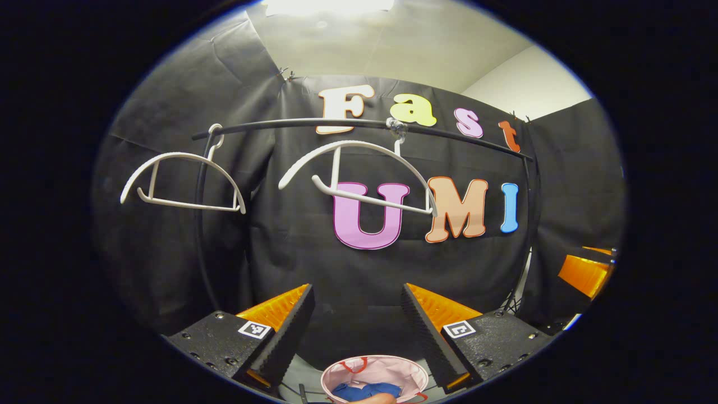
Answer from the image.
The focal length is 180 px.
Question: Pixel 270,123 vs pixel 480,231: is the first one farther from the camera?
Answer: No.

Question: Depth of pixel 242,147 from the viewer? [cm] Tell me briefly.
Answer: Somewhere near 49 centimetres.

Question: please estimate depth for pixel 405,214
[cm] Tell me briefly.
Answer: Its depth is about 68 centimetres.

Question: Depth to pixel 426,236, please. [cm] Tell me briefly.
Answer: Pixel 426,236 sits about 67 centimetres away.

